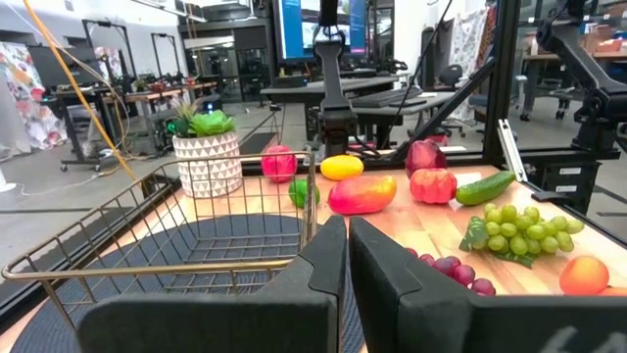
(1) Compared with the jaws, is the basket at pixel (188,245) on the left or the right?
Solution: left
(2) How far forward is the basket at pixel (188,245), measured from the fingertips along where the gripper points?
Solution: 31.3 centimeters
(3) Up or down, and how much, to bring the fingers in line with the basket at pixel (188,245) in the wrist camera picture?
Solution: down 19.9 centimeters
